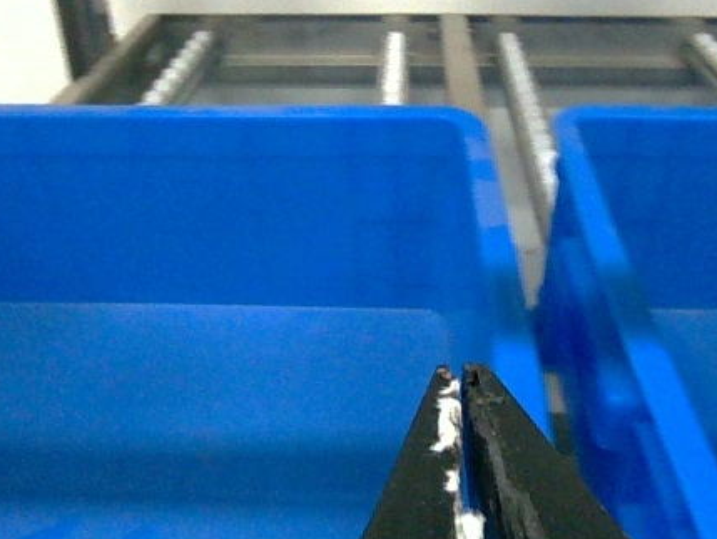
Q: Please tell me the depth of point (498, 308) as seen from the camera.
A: 268mm
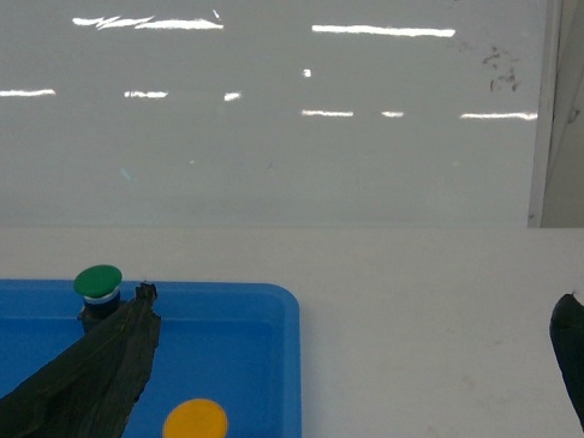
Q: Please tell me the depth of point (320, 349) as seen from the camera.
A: 446mm
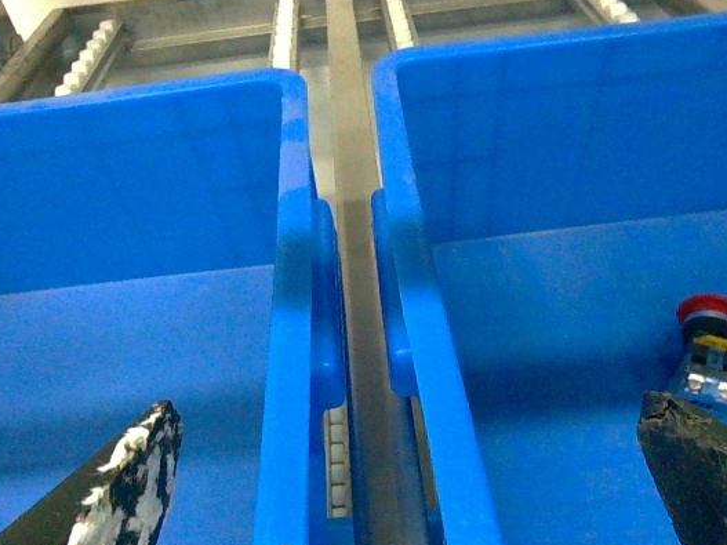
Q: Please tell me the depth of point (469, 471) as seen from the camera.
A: 158mm
